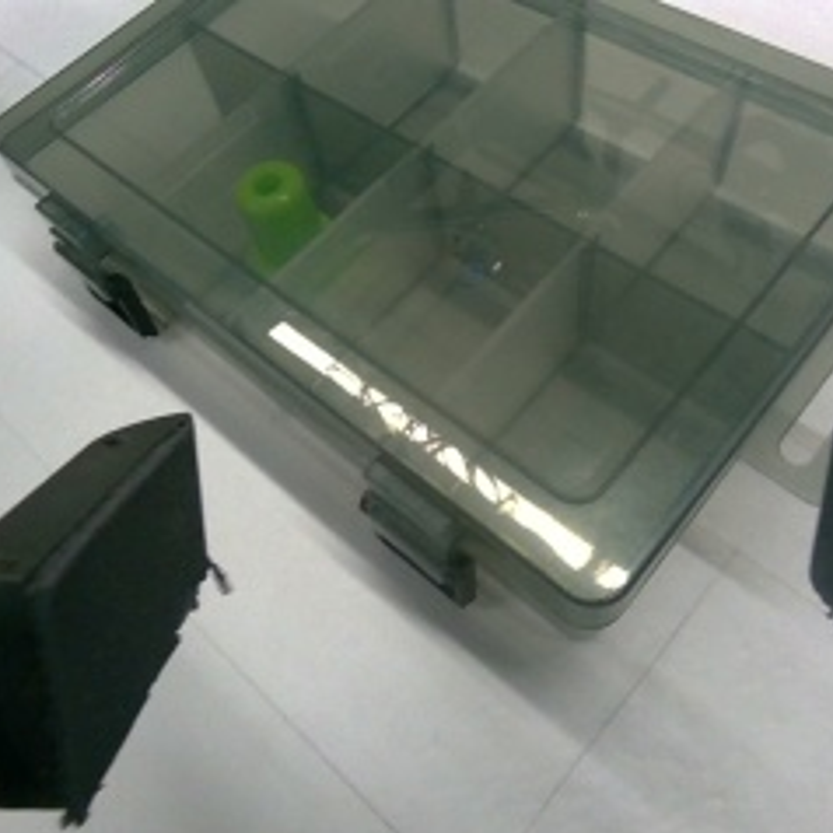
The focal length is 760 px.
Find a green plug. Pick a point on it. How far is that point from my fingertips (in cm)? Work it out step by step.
Where the fingertips would meet: pixel (499, 463), depth: about 11.2 cm
Green plug: pixel (285, 218), depth: about 18.7 cm
Forward = object depth - fingertip depth = 18.7 - 11.2 = 7.5 cm
Right of the fingertips: about -4.7 cm
Down from the fingertips: about -5.6 cm
Distance = sqrt(forward^2 + right^2 + down^2) = sqrt(7.5^2 + (-4.7)^2 + (-5.6)^2) = 10.5 cm
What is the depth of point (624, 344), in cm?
18.5
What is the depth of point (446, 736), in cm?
16.1
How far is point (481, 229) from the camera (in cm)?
19.0
